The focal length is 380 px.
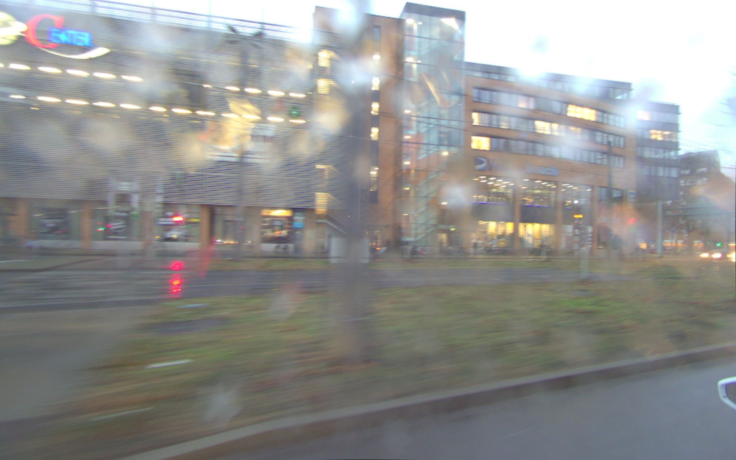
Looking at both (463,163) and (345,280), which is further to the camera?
(463,163)

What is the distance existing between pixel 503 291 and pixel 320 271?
776cm

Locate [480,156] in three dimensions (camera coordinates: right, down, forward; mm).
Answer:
(14964, -9944, 51488)

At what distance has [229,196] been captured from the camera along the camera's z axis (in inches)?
1553

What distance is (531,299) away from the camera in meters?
8.83

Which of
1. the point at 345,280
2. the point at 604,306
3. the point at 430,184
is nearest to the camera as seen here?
the point at 345,280

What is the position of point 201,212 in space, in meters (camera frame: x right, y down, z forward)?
(-17.50, -2.06, 39.11)

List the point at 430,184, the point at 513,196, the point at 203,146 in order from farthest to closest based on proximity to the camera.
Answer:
the point at 513,196, the point at 430,184, the point at 203,146

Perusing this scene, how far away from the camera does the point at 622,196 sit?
204 ft

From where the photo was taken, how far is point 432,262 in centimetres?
2181

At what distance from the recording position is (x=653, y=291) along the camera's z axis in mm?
10566

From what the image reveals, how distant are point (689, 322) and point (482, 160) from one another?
47.8 meters

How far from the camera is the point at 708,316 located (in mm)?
6792

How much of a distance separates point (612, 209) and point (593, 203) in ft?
18.5

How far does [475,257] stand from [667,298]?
687 inches

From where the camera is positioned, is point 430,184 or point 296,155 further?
point 430,184

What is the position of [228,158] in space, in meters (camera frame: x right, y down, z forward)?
(-14.74, -7.44, 39.05)

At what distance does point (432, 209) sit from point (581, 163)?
1071 inches

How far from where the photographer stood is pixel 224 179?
128 feet

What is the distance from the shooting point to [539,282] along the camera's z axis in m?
12.6

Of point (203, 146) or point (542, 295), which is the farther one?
point (203, 146)

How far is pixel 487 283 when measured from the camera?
40.7 feet

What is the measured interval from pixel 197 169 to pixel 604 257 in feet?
127
